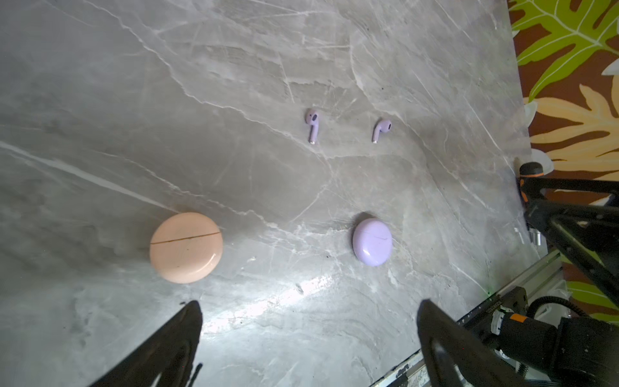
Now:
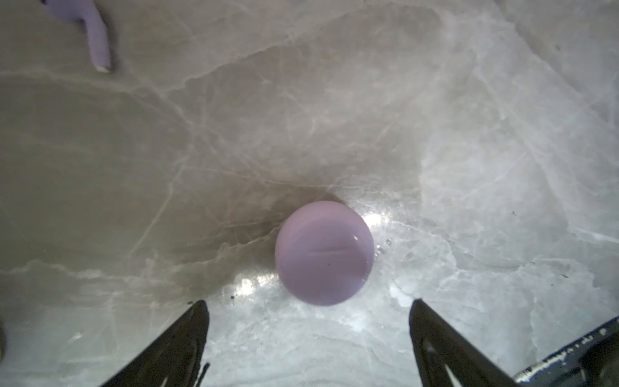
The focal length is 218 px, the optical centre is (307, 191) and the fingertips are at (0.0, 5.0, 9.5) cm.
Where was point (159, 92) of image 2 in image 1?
[325, 157]
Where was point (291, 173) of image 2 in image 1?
[361, 204]
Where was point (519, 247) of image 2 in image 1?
[434, 265]
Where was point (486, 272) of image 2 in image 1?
[422, 275]
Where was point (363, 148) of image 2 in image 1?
[386, 203]
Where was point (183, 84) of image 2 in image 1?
[333, 157]
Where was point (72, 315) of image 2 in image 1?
[255, 246]
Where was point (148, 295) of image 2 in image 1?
[293, 244]
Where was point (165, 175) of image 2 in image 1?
[317, 189]
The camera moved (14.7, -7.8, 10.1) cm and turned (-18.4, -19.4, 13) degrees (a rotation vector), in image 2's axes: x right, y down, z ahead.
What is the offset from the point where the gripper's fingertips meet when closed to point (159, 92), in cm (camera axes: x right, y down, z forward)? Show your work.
Match in image 1: (325, 157)
Lens distortion: small
Without the rotation = (325, 157) rotated by (18.4, 19.4, -13) degrees = (392, 58)
Shift in x = 392 − 159 = 233 px
Pixels from centre = 392 − 307 = 85 px
Depth = (focal length × move right − pixels from centre × move ahead) ÷ shift = (218 × 14.7 − 85 × 10.1) ÷ 233 = (3204.6 − 858.5) ÷ 233 = 2346.1 ÷ 233 = 10.1 cm
Right of the camera ≈ -6.9 cm
Down from the camera ≈ -4.3 cm
Offset = (right, down, depth) − fingertips = (-6.9, -4.3, 10.1) − (0.0, 5.0, 9.5) = (-6.9, -9.3, 0.6) cm
Between the fingers? no
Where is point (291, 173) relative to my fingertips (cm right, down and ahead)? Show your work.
Match in image 1: (361, 204)
Lens distortion: small
Without the rotation = (361, 204) rotated by (18.4, 19.4, -13) degrees = (448, 103)
Shift in x = 448 − 291 = 157 px
Pixels from centre = 448 − 307 = 141 px
Depth = (focal length × move right − pixels from centre × move ahead) ÷ shift = (218 × 14.7 − 141 × 10.1) ÷ 157 = (3204.6 − 1424.1) ÷ 157 = 1780.5 ÷ 157 = 11.3 cm
Right of the camera = (x − centre x) × depth ÷ focal length = (291 − 307) × 11.3 ÷ 218 = -0.8 cm
Down from the camera = (y − centre y) × depth ÷ focal length = (173 − 191) × 11.3 ÷ 218 = -0.9 cm
Offset = (right, down, depth) − fingertips = (-0.8, -0.9, 11.3) − (0.0, 5.0, 9.5) = (-0.8, -5.9, 1.8) cm
Between the fingers? no
